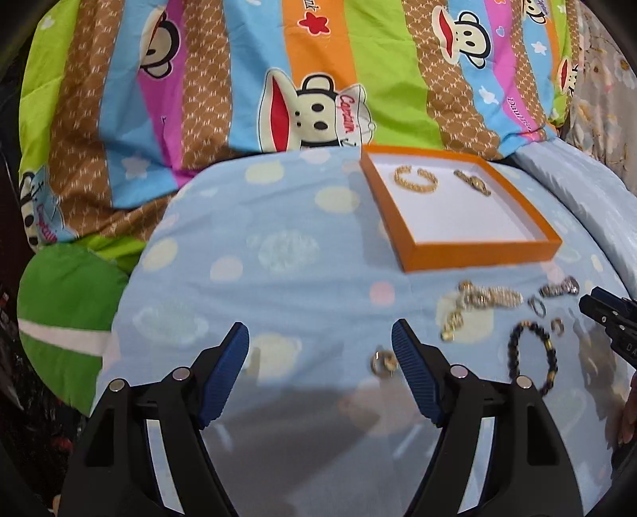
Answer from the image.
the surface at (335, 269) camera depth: 19.5 centimeters.
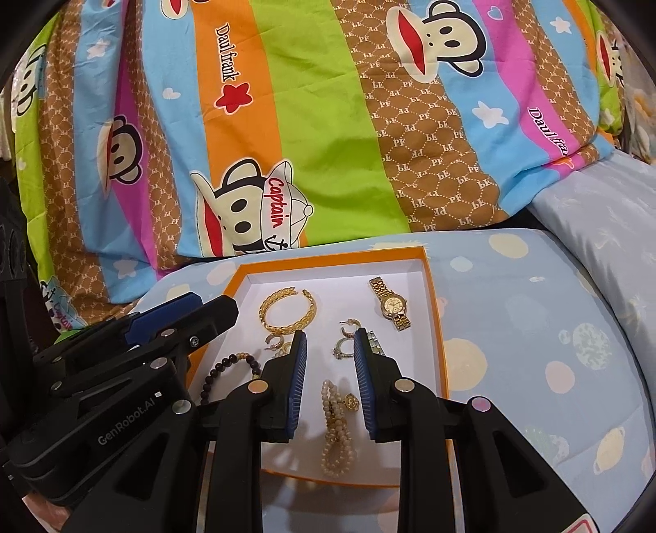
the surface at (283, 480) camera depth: 12.8 centimeters.
